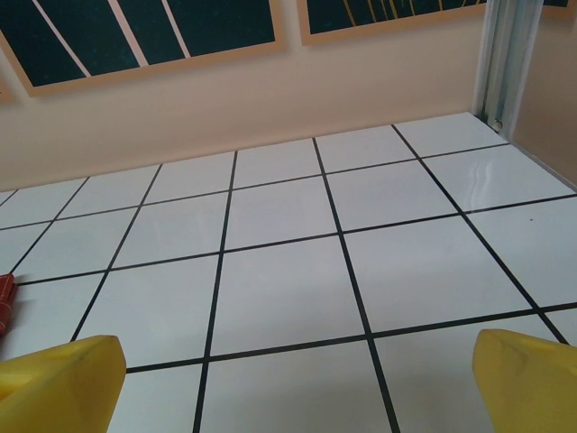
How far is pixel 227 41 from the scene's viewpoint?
0.424 m

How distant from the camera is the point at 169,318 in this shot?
250 mm

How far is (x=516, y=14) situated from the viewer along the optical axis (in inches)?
15.67

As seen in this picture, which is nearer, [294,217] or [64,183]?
[294,217]

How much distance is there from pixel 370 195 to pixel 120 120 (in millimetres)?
344

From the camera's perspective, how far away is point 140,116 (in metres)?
0.465

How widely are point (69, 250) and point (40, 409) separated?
0.317 metres

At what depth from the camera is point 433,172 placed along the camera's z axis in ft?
1.135

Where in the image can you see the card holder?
[4, 302]

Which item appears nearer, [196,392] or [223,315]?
[196,392]

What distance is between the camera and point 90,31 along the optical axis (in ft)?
1.348

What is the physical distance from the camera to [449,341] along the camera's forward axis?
0.663ft

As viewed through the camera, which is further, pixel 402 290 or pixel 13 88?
pixel 13 88

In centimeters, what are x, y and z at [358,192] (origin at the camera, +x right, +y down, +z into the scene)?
(6.7, -2.6, 33.9)

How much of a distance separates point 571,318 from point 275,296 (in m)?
0.178

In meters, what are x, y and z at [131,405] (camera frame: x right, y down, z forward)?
(-0.090, 0.106, 0.201)

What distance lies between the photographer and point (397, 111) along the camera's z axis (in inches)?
18.85

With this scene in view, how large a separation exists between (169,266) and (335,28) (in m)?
0.335
